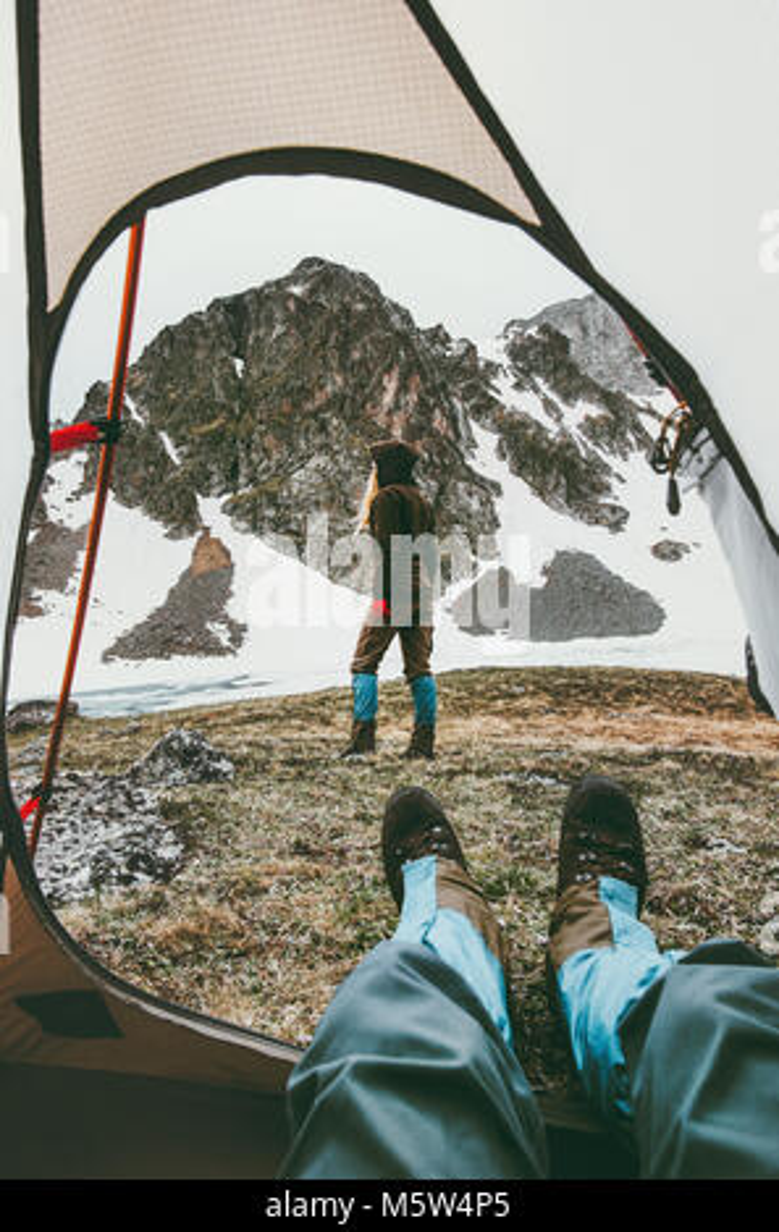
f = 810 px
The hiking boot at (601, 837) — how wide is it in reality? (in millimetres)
Probably around 90 mm.
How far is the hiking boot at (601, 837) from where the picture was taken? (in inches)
That's 35.5 in.
